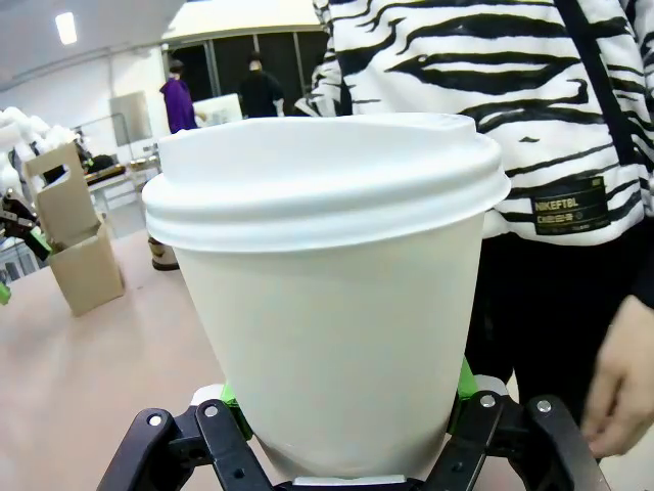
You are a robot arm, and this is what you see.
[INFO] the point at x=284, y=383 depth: 0.075 m
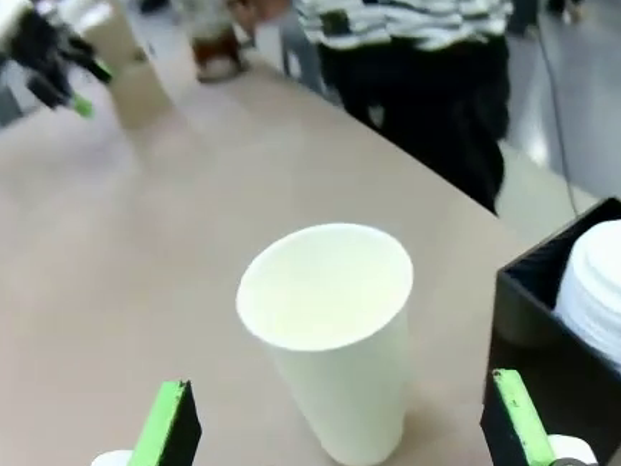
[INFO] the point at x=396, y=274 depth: 0.270 m
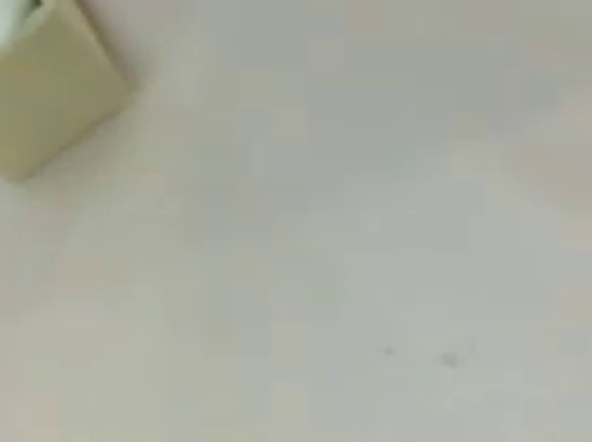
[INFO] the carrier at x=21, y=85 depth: 0.388 m
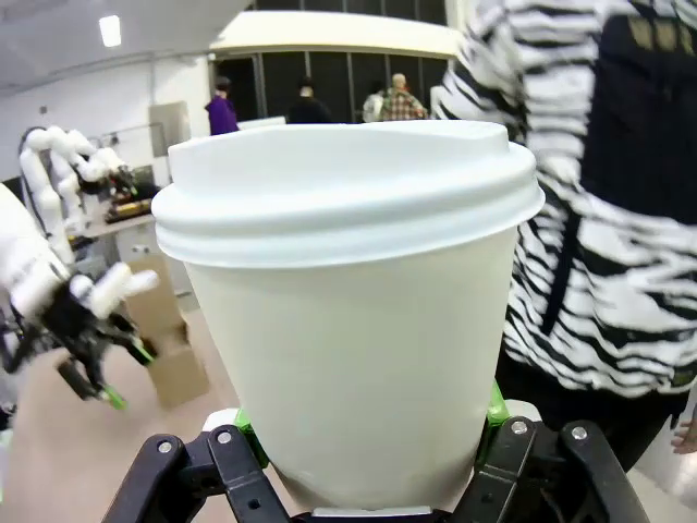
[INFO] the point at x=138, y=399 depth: 0.592 m
